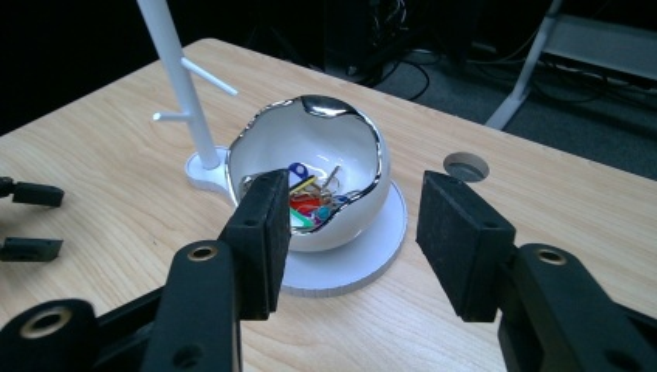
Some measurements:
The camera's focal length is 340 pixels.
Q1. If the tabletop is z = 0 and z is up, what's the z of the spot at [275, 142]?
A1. It's 65 millimeters up.

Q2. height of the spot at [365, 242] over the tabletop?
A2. It's 16 millimeters up.

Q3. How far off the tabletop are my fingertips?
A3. The drop is 185 millimeters.

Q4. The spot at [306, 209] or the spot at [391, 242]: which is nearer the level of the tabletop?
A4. The spot at [391, 242] is lower.

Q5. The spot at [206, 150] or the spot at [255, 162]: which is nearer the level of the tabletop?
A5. The spot at [206, 150] is lower.

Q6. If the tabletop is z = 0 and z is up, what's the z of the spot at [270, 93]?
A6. Its height is 0 millimeters.

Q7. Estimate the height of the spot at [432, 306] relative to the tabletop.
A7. It's 0 millimeters up.

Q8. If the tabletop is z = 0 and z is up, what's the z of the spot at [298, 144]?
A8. Its height is 55 millimeters.

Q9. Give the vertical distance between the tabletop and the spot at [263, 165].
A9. Its height is 53 millimeters.

